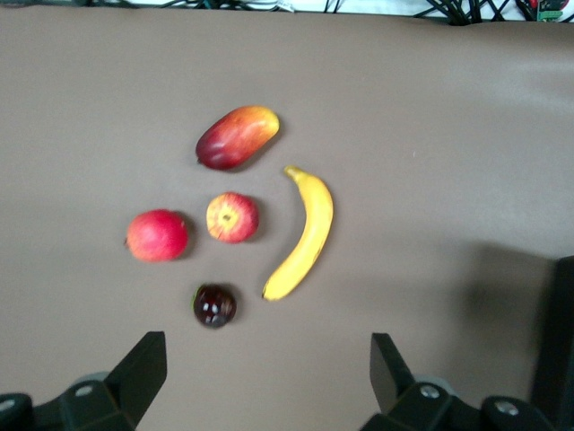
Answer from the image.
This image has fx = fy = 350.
Edge to edge, the apple at (231, 218) spans 6.6cm.
The distance separating the banana at (304, 233) and the apple at (231, 218) is roughly 10.1cm.
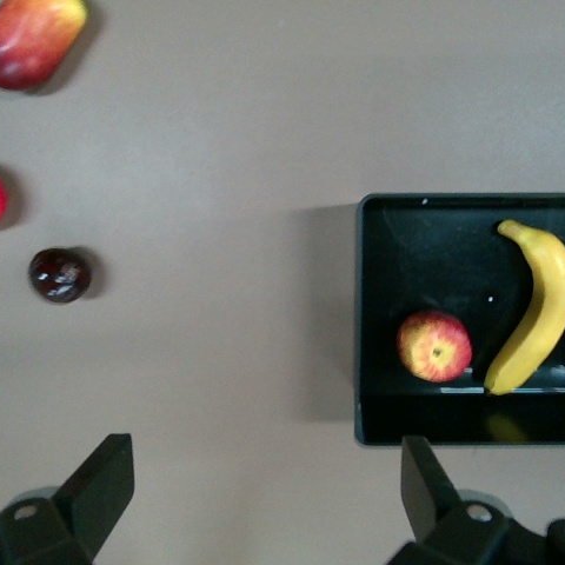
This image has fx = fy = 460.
The distance separating the banana at (539, 311) and the apple at (433, 346) is roughly 12.3cm.
